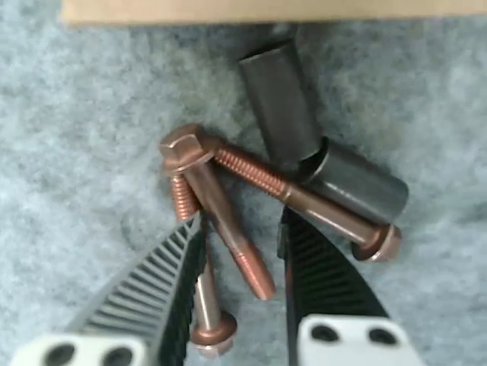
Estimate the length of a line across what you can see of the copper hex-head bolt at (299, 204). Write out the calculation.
True size ≈ 7.0 cm
Edges: (222, 165), (397, 253)
Apparent size = √((397 − 222)² + (253 − 165)²) = 196 px
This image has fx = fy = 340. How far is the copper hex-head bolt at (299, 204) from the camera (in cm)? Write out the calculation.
Depth = focal length × true size / apparent size = 340 × 7.0 / 196 = 12.1 cm
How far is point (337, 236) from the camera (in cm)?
13.8
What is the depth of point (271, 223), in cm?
13.8
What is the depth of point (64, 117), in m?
0.12
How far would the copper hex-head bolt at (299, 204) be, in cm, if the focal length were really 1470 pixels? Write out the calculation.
Depth = focal length × true size / apparent size = 1470 × 7.0 / 196 = 52.5 cm
